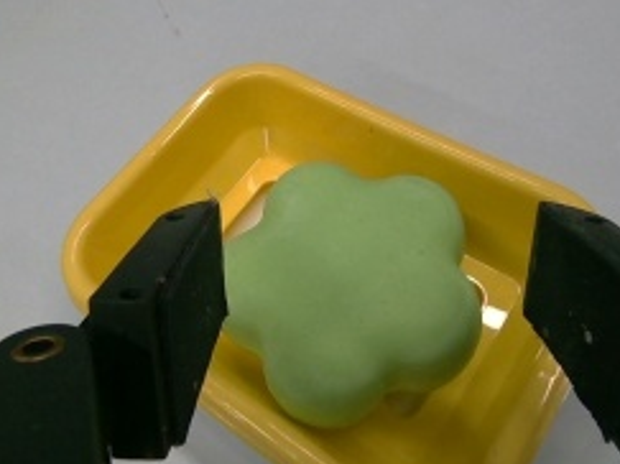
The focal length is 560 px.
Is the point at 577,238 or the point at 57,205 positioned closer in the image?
the point at 577,238

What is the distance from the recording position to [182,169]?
0.174 m

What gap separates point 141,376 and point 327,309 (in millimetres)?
57

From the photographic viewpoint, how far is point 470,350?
12.0 cm

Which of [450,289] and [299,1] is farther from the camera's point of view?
[299,1]

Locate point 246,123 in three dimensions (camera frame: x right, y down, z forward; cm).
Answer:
(-2.1, -3.6, 18.5)

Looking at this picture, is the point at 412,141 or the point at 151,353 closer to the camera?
the point at 151,353

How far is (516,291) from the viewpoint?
153 mm

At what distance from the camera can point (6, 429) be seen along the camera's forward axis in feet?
0.181

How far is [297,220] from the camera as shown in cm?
13.3

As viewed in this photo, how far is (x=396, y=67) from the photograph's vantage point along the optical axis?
21.5cm

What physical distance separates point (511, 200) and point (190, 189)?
3.85 inches

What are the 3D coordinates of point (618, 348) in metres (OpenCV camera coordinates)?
(0.041, 0.015, 0.073)

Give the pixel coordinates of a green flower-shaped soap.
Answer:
(350, 286)

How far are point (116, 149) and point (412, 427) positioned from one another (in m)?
0.151

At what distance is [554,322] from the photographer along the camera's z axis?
89mm

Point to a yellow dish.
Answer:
(133, 223)

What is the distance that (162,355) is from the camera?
0.071 meters
